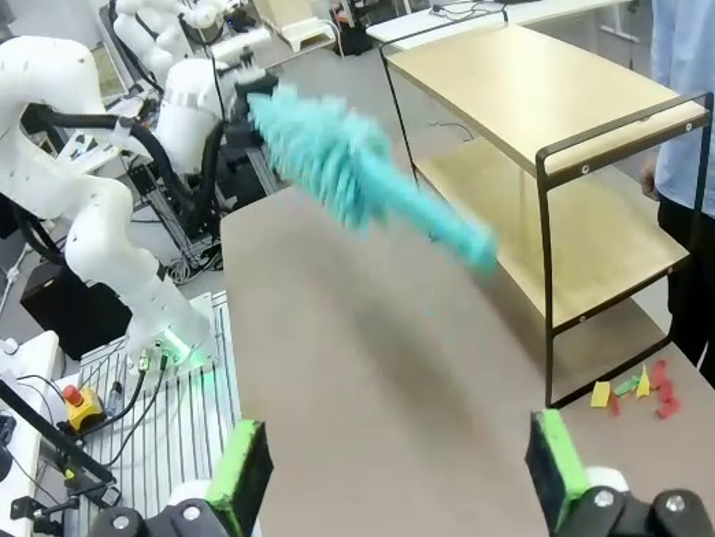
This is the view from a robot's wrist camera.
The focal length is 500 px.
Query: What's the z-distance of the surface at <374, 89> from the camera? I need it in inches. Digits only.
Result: 141.5
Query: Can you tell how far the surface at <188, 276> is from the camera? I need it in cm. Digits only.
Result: 261.4
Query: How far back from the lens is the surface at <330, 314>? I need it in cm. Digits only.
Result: 81.3
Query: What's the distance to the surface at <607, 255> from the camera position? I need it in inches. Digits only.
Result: 20.1
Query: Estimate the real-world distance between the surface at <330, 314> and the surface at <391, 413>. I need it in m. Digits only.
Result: 0.229
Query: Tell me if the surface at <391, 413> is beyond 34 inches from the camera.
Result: no
